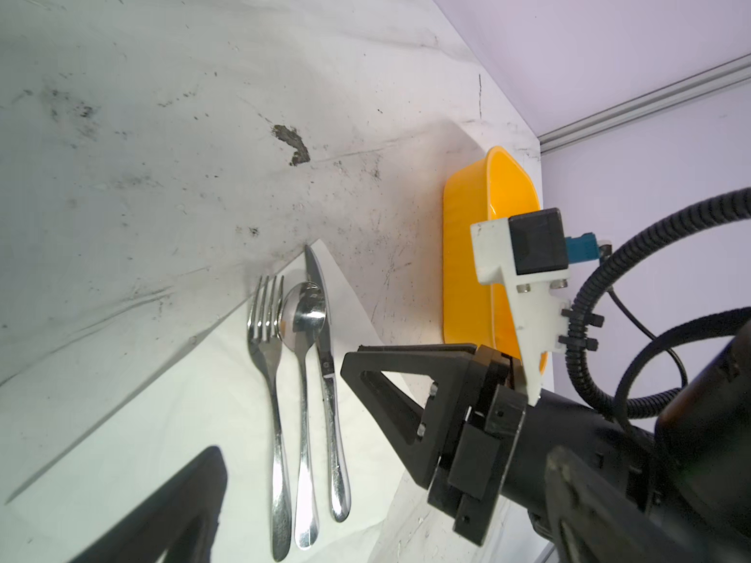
Input: How does the silver fork near <264, 340> compare with the yellow tub near <477, 306> in distance from the camera? Answer farther or closer.
Output: closer
Input: Which side of the image would the spoon near <303, 314> move toward on its way to the yellow tub near <477, 306>, the left or the right?
Output: right
Input: Given the location of the silver fork near <264, 340>, what camera-frame translation (left/right, up/down, forward/back) would bring the knife near <325, 359> to it? (Unit: metres)
Output: left 0.033; up 0.018; back 0.033
